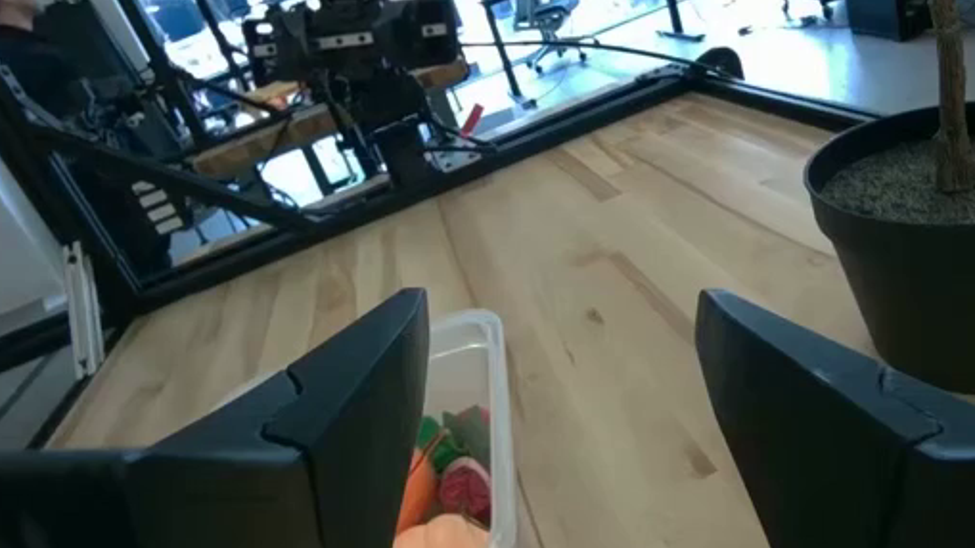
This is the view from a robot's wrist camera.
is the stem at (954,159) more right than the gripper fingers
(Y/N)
Y.
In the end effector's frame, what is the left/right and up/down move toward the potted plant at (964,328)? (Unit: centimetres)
right: 17.0 and down: 7.8
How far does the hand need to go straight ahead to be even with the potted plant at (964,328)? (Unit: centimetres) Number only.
12.4
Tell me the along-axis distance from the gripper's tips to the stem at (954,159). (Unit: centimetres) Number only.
15.8
